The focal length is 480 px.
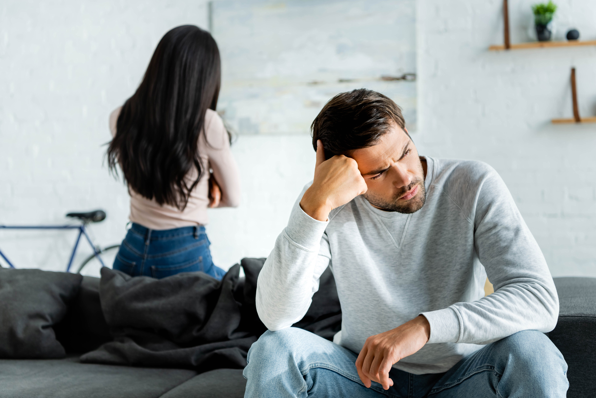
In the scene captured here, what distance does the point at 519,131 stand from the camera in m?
2.68

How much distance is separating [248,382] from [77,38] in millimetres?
2976

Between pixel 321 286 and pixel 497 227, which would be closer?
pixel 497 227

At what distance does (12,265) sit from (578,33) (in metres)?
3.83

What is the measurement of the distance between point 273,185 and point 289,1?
1.11 m

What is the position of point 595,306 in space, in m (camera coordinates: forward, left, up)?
(1.26, -0.79, -0.28)

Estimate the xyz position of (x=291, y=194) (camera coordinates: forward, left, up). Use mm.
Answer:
(2996, 40, 30)

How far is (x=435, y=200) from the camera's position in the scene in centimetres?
125

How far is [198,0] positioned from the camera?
3031mm

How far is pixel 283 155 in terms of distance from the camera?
2.99m

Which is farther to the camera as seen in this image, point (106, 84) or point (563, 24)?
point (106, 84)

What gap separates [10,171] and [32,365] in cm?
216

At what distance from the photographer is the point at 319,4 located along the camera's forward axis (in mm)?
2842

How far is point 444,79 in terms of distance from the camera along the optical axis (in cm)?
275

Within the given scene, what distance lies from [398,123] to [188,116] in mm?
822

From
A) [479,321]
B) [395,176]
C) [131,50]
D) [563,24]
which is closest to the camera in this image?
[479,321]

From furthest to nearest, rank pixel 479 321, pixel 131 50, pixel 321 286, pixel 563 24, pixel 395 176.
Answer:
pixel 131 50, pixel 563 24, pixel 321 286, pixel 395 176, pixel 479 321

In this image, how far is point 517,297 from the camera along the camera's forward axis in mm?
1007

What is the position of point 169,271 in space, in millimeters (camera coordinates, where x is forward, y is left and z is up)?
(1766, 473, -268)

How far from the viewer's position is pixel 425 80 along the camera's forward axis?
2.78m

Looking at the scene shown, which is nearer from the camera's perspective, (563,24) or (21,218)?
(563,24)

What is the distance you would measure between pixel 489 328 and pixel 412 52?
6.90 feet

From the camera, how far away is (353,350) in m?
1.30
